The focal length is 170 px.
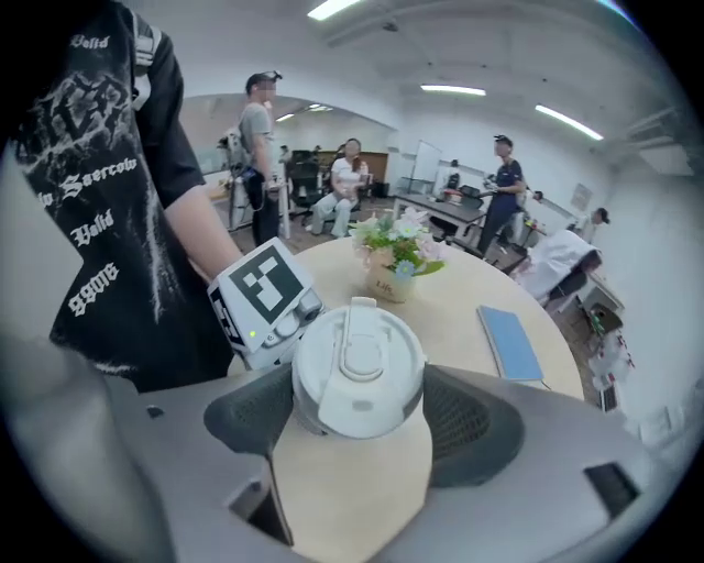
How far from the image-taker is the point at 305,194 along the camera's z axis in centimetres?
257.9

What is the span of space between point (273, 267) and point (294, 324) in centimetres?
6.0

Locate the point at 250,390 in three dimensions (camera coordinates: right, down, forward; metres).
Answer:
(-0.051, 0.052, 0.064)

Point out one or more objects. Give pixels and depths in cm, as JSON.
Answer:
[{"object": "white lid", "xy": [358, 370], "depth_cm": 8.0}]

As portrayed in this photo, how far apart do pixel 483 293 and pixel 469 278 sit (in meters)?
0.08

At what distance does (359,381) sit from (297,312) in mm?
106

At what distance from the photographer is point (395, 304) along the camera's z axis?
0.41m

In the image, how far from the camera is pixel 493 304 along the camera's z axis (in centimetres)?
43.4

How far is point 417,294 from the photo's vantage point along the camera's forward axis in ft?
1.46

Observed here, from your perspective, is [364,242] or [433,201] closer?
[364,242]

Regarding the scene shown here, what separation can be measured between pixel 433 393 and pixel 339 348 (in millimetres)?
67

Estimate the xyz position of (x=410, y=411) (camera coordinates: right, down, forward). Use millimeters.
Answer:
(35, 81, 87)

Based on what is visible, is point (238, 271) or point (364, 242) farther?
point (364, 242)

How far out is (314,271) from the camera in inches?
19.07

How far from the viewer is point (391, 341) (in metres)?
0.10

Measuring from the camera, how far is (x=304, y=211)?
2958 mm

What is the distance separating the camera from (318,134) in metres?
3.51

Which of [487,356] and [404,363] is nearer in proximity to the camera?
[404,363]
